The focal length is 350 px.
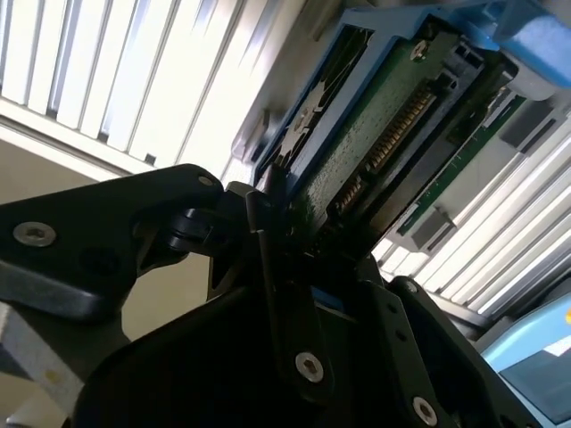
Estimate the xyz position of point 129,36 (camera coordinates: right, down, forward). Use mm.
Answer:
(-112, -129, 256)

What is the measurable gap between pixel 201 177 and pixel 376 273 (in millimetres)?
66

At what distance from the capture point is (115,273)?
0.228 feet

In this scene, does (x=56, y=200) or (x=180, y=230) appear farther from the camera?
(x=180, y=230)

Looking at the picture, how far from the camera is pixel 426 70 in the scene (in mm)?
91

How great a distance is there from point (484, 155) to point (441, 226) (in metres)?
0.07

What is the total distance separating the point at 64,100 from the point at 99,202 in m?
0.26

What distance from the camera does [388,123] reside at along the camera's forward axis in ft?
0.32

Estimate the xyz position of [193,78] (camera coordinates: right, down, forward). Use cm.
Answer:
(-6.9, -10.3, 27.0)

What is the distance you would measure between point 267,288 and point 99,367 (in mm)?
37

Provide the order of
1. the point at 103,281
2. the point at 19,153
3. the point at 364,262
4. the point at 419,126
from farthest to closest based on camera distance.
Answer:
the point at 19,153, the point at 364,262, the point at 419,126, the point at 103,281

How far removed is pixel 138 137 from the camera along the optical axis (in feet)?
0.98

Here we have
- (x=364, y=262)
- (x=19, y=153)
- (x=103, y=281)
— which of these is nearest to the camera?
(x=103, y=281)

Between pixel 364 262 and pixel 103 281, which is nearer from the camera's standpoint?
pixel 103 281

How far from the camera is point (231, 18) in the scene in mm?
247

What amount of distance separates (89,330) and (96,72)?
266mm

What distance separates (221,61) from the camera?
0.863ft

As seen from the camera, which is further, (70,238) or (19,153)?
(19,153)

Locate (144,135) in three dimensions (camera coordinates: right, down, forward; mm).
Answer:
(-117, -64, 297)

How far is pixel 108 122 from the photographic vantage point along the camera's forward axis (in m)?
0.29

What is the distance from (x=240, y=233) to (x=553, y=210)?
33.2 centimetres

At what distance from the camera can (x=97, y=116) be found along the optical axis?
28.9 centimetres

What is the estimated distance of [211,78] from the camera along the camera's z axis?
0.27 meters
